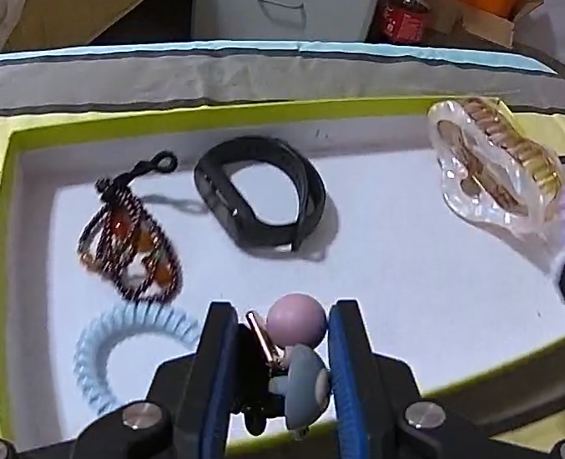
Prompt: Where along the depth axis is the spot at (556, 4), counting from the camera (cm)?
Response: About 119.9 centimetres

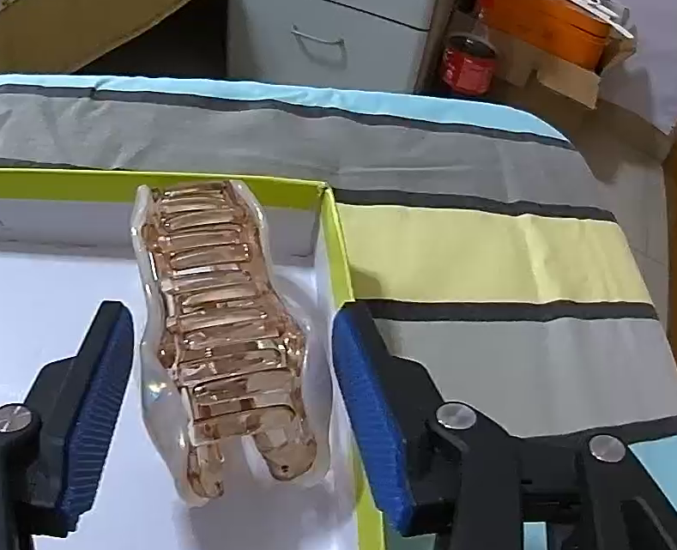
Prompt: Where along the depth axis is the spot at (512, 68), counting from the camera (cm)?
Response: About 92.7 centimetres

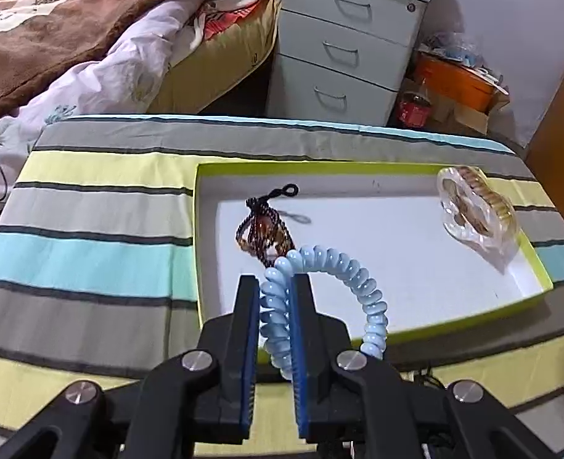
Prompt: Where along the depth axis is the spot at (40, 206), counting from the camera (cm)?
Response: About 26.4 centimetres

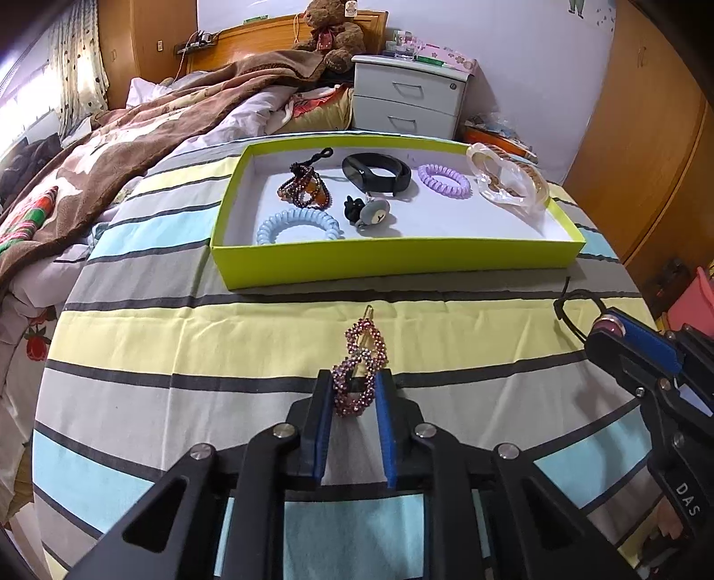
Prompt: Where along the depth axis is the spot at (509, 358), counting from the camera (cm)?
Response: About 13.9 centimetres

